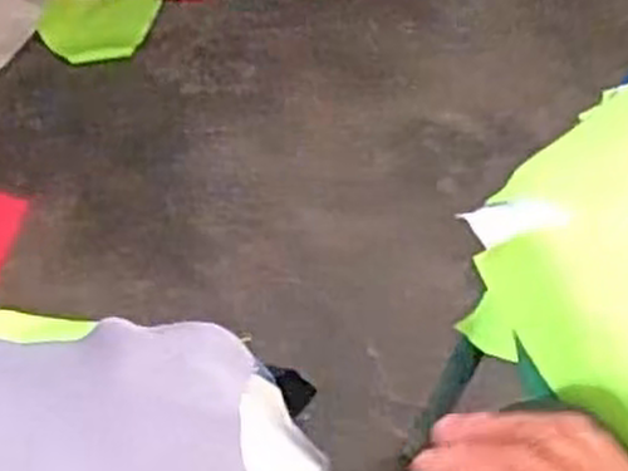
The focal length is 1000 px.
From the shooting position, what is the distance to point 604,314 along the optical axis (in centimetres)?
52.2

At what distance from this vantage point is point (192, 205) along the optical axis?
1.13 metres

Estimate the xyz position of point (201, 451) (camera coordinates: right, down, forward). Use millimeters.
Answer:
(-71, 137, 620)

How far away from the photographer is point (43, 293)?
1078 mm

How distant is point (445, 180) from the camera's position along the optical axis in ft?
3.64

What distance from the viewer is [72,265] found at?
1.09 m

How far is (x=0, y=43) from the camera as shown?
3.987 ft

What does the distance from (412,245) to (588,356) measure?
59.2cm

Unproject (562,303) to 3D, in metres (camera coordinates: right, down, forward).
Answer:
(0.130, 0.037, 0.533)

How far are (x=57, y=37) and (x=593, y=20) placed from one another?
2.279 ft

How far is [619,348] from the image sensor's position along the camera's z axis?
514 millimetres

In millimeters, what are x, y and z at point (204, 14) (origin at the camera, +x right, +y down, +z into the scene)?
(-133, -261, 1227)

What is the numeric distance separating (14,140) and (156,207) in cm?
19.7

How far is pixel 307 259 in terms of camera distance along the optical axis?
3.736ft

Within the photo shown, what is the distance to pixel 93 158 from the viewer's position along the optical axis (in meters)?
1.16

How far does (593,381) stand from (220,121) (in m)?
0.72
